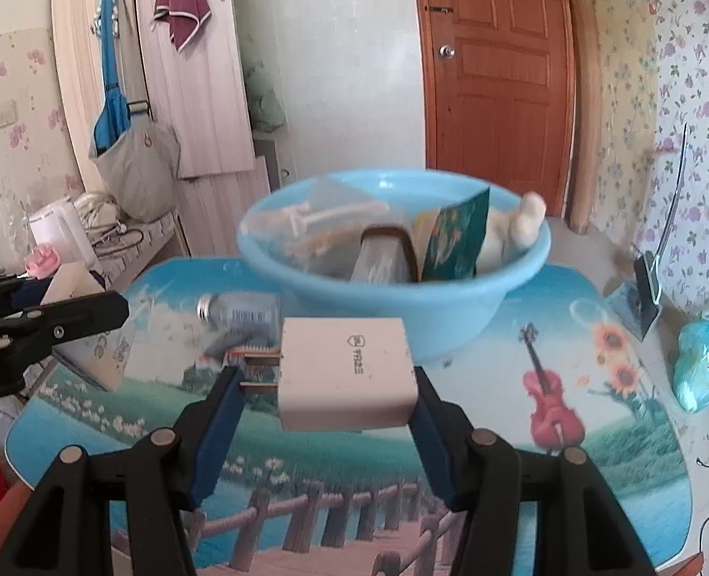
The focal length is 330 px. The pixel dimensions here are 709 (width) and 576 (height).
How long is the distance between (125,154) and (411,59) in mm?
1301

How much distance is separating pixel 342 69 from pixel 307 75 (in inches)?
6.64

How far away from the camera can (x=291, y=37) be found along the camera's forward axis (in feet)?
3.99

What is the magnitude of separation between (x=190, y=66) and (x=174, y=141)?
248mm

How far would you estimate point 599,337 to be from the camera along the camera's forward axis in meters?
0.25

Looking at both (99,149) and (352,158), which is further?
(352,158)

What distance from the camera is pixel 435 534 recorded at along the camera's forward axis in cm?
14.1

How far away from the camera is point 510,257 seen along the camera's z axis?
21.3 cm

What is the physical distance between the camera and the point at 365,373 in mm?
104

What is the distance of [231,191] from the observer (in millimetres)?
1050

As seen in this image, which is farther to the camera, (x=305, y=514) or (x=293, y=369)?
(x=305, y=514)

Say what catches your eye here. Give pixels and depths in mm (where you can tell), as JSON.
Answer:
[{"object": "basin", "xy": [436, 331], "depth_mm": 213}, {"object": "table", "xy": [616, 479]}, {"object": "white kettle", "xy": [57, 238], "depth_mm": 494}, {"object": "torn wrapper", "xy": [241, 352]}, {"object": "white plug adapter", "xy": [345, 373], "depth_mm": 103}, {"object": "blue bag", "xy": [706, 363]}]

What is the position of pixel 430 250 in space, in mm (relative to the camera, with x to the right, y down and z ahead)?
(51, -25, 217)

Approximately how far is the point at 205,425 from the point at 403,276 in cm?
15.2

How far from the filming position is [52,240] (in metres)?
0.49

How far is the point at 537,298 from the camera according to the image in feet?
1.01

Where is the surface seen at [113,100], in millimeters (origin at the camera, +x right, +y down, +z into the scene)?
(-722, -581, 696)
